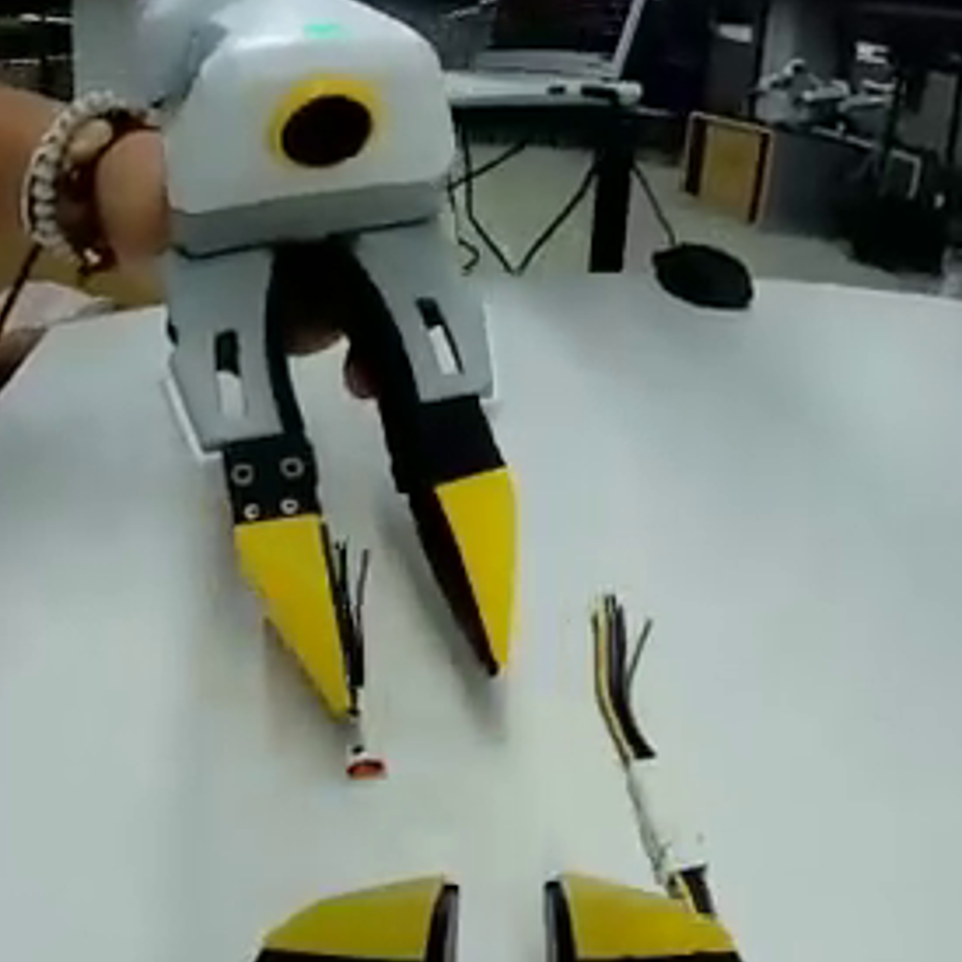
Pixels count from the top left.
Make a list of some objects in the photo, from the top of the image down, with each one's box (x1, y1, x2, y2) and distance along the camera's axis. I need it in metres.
1. beaded bracelet: [21, 91, 150, 266], 0.195 m
2. black computer mouse: [654, 241, 752, 311], 0.505 m
3. small wire bundle: [591, 595, 714, 917], 0.160 m
4. white cable connector: [623, 759, 707, 889], 0.164 m

